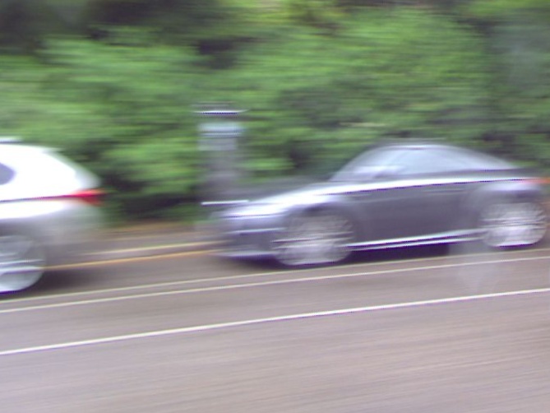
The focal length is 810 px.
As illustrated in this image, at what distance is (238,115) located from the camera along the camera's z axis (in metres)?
13.0

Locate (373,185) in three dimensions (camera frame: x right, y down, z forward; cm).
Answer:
(111, -22, 915)

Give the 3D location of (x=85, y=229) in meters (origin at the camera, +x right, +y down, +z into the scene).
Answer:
(-1.77, 0.20, 8.60)

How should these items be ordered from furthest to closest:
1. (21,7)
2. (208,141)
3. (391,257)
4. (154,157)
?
(21,7) > (208,141) > (154,157) > (391,257)

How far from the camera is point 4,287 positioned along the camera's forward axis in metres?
8.37

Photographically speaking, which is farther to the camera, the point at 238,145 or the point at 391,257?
the point at 238,145

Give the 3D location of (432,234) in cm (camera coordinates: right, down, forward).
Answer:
(198, 35, 1012)

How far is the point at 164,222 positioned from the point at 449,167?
4.31 meters

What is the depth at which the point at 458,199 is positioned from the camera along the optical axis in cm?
940

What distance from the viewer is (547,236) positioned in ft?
31.8

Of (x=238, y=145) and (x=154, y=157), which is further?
(x=238, y=145)

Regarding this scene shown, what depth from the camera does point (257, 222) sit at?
9.00 metres

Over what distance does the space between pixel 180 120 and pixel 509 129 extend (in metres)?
5.67

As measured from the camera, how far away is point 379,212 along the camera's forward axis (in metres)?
9.27

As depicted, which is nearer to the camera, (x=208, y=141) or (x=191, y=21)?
(x=208, y=141)

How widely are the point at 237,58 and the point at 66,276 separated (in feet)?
24.1

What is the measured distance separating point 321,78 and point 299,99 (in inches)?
18.6

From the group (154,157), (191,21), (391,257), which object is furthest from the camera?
(191,21)

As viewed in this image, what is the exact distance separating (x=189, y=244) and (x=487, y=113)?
236 inches

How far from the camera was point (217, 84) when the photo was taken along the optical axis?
42.5ft

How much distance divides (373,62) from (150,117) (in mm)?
3517

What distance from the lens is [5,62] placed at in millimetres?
13495

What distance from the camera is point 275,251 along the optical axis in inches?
373
